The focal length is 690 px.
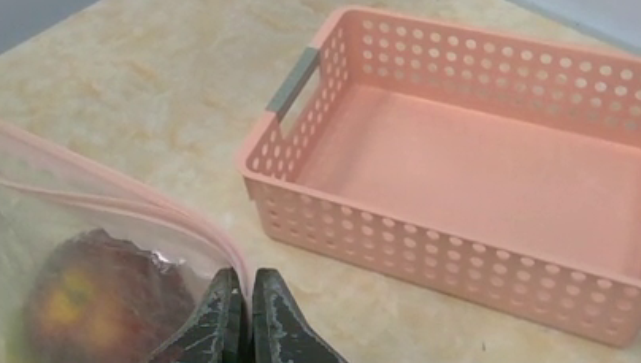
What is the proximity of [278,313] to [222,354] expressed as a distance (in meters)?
0.018

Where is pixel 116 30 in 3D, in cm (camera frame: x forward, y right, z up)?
(74.2, -22.5, 16.6)

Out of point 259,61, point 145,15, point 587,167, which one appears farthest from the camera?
point 145,15

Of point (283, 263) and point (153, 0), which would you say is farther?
point (153, 0)

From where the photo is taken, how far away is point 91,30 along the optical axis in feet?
2.445

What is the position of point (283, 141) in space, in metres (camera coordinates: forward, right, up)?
(0.533, -0.030, 0.031)

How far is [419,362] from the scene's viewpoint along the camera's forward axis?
46.4cm

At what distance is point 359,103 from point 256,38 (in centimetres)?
15.1

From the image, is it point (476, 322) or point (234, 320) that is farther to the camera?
point (476, 322)

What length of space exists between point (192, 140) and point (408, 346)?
273mm

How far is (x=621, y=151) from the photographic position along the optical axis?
58.0 centimetres

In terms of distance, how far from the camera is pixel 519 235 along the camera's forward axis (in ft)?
1.734

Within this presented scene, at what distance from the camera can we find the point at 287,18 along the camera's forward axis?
736 millimetres

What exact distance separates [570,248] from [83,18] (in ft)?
1.854

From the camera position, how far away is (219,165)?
595 mm

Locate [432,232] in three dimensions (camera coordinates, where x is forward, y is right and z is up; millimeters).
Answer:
(443, 70, -32)

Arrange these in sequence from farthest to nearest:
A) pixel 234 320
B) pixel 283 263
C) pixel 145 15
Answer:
pixel 145 15, pixel 283 263, pixel 234 320

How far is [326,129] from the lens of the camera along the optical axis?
60.5 cm

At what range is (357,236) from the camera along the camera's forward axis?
1.585ft

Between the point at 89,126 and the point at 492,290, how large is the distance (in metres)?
0.396

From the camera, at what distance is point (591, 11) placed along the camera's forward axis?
70.2 centimetres

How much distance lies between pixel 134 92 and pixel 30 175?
45.5cm

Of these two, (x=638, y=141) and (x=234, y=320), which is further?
(x=638, y=141)
